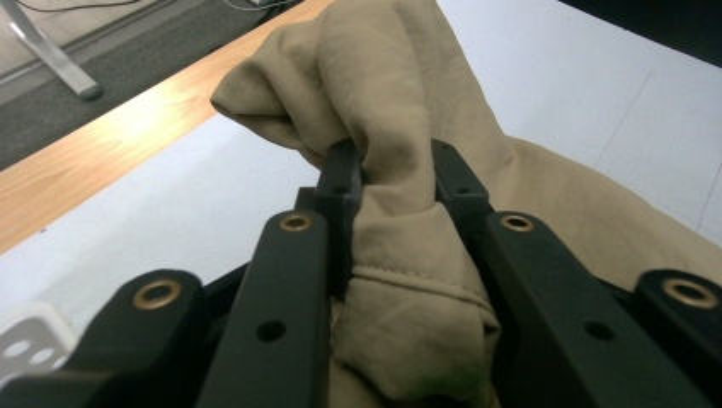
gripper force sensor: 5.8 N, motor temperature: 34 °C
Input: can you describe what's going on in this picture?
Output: a black gripper is pinching a bunched-up tan cloth between its jaws. the cloth is draped over a white surface with a wood-look edge, and there's dark grey floor beyond it. part of a white object with holes in it shows at the left edge.
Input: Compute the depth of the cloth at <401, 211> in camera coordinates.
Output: It's about 3.3 inches away.
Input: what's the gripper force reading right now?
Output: the gripper force reads 5.8 N.
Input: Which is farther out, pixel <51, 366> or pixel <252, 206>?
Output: Pixel <252, 206> lies farther out.
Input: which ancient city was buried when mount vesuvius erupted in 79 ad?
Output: pompeii was buried by that eruption, along with nearby towns like herculaneum.
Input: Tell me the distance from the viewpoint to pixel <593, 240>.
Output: It's roughly 5.5 inches from the lens.
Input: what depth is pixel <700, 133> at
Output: Pixel <700, 133> sits about 14.5 inches away.
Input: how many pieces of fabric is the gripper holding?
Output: it's holding one piece of fabric.
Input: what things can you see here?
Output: i can see a tan cloth, a black gripper, a white surface with a wood-look edge, part of a white object with holes, a grey floor, a metal leg and some cables.
